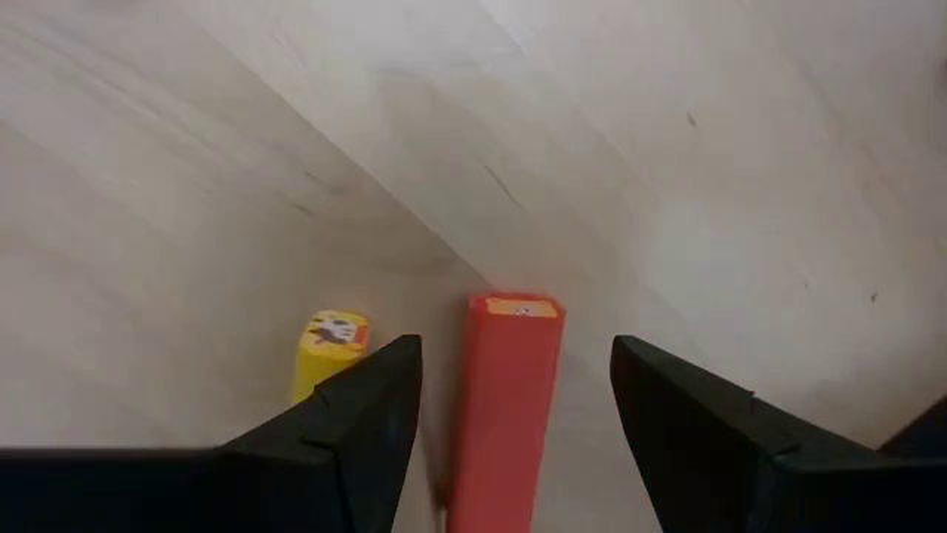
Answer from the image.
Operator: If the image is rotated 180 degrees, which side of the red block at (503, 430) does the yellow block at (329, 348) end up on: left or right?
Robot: right
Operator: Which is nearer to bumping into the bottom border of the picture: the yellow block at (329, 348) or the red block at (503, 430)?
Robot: the red block
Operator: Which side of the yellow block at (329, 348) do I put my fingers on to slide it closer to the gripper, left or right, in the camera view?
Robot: left
